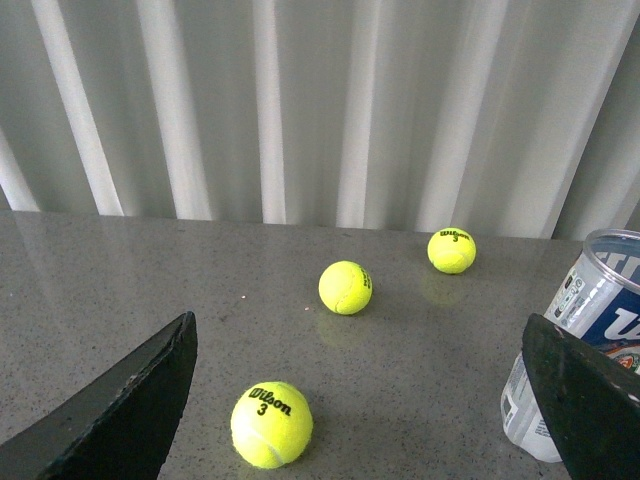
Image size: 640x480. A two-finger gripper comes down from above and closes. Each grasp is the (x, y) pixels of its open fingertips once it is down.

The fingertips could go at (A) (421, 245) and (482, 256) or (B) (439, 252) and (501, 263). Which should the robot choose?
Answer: A

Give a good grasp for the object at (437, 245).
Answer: [[423, 245], [480, 258]]

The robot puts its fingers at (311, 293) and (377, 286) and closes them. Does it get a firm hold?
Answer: Yes

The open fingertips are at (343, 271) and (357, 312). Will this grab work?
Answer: Yes

